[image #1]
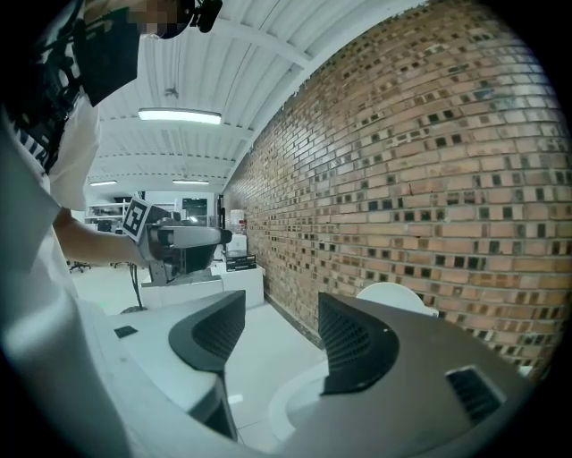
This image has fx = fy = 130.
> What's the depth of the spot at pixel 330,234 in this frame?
About 86.9cm
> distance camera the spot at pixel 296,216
About 117.9cm
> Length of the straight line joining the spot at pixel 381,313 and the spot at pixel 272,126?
About 202.6cm
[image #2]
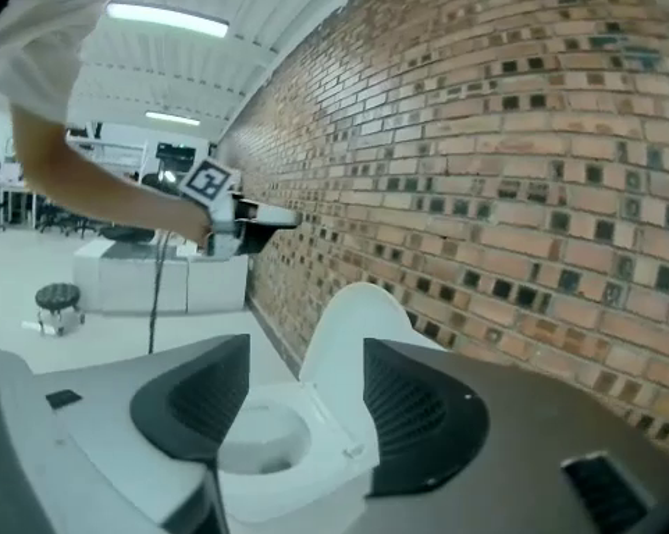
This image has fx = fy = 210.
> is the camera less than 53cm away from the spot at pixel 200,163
Yes
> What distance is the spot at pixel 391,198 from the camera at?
About 72.4cm
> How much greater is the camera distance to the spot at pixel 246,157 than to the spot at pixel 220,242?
About 188.3cm
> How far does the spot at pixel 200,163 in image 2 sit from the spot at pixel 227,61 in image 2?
About 341.7cm
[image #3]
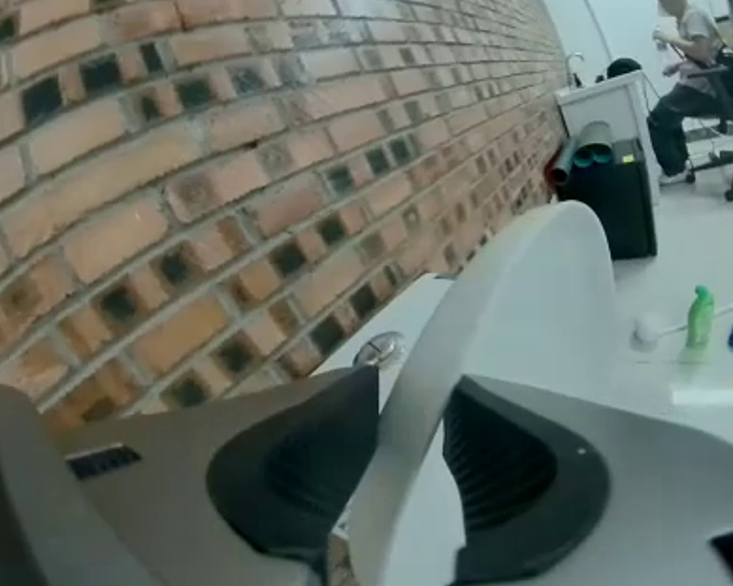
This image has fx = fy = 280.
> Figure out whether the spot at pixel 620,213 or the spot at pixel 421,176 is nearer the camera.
The spot at pixel 421,176
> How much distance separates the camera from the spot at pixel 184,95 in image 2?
About 254.1cm
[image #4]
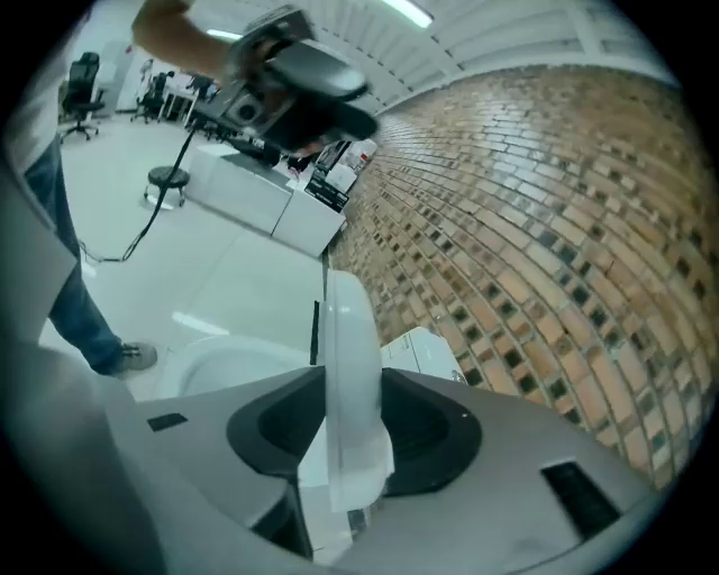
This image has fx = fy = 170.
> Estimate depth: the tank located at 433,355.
About 37.4cm
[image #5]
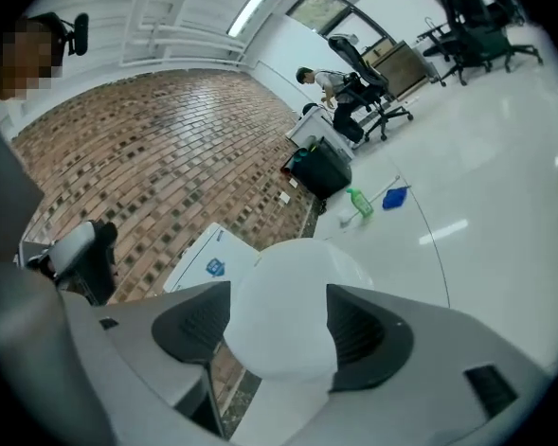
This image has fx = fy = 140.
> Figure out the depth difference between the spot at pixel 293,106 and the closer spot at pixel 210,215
About 150.2cm
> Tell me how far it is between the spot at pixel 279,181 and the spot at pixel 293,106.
About 217.3cm
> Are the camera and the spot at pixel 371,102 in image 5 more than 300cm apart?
No
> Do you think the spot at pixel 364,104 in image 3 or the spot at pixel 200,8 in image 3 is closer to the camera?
The spot at pixel 200,8 in image 3
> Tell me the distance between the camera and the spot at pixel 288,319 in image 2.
About 132.2cm
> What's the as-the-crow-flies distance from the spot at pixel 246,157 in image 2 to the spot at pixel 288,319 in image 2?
About 200.1cm
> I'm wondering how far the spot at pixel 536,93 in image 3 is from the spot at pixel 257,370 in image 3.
About 150.2cm
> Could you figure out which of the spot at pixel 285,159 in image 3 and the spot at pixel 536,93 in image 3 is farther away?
The spot at pixel 536,93 in image 3
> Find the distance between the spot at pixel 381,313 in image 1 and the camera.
About 5.3cm
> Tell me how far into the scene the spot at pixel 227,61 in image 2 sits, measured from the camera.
About 186.1cm
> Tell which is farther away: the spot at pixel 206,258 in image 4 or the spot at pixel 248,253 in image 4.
The spot at pixel 248,253 in image 4
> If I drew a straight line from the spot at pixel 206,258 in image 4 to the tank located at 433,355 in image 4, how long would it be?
About 125.9cm
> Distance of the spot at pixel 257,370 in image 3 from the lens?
About 36.6cm
